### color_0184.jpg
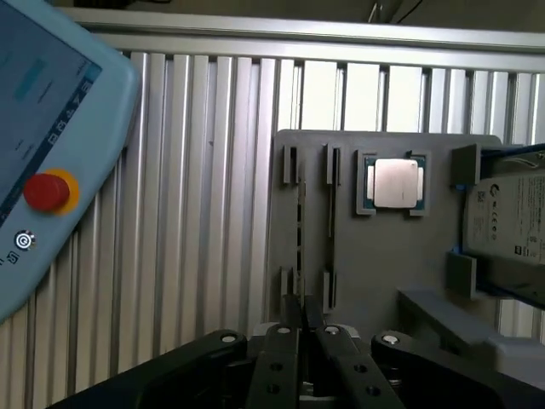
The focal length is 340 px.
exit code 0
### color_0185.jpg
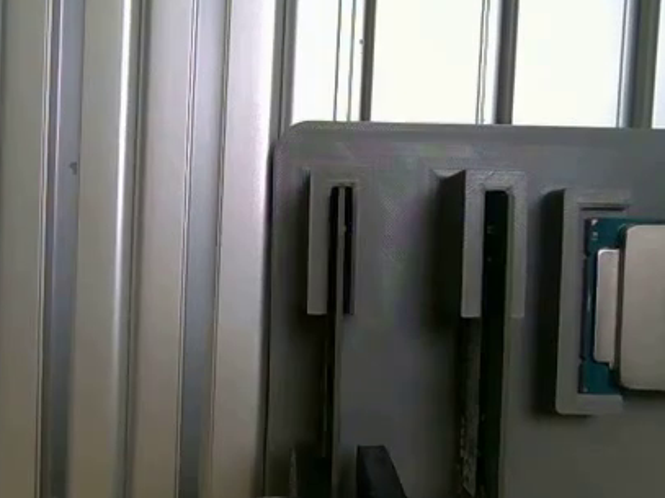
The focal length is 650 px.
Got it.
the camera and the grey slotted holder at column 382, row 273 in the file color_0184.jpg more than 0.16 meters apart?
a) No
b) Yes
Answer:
b
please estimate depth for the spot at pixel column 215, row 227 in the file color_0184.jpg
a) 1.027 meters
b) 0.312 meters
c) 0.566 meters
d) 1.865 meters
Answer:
b
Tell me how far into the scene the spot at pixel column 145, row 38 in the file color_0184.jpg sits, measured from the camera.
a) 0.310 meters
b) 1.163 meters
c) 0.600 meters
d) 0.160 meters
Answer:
a
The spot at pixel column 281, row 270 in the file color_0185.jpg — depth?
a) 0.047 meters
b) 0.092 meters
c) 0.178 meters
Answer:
c
